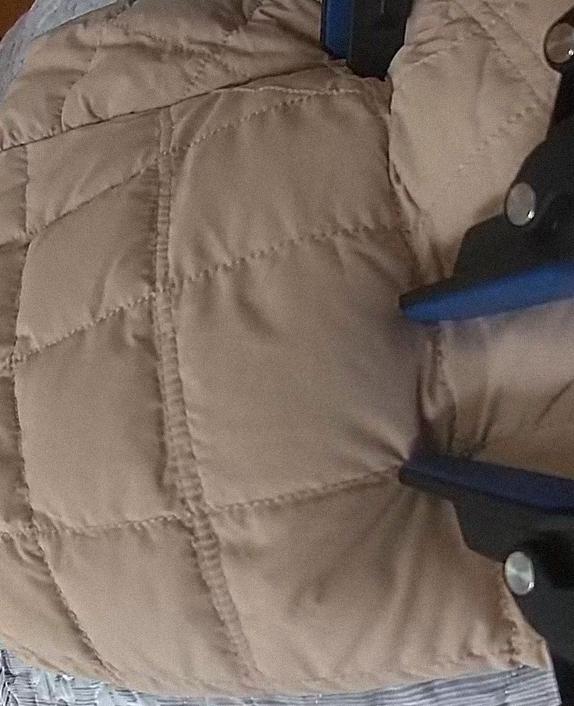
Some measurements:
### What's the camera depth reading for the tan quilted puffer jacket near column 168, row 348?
130 millimetres.

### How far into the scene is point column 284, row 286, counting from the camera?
124 millimetres.

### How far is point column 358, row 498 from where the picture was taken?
116 millimetres.

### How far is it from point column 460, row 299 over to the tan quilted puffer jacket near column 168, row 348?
69 millimetres.

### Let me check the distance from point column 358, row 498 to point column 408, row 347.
35 millimetres.

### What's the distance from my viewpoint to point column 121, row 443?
129 millimetres.

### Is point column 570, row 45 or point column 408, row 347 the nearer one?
Point column 570, row 45.

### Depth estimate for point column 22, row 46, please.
480 millimetres.

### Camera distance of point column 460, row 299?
99 millimetres.

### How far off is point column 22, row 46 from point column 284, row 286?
561 millimetres.

